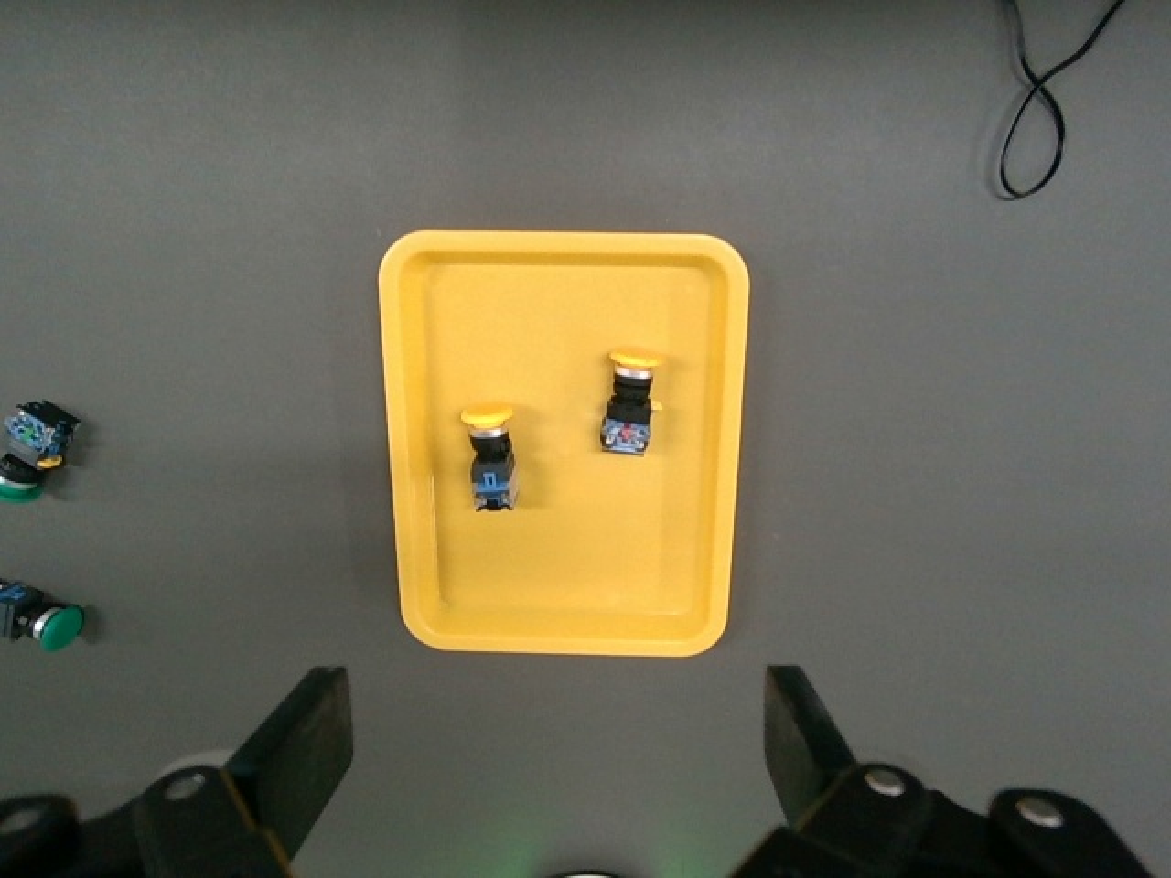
For my lab report, what is the width of the yellow tray?
Answer: 26cm.
Estimate depth: the yellow tray.
Answer: 59cm.
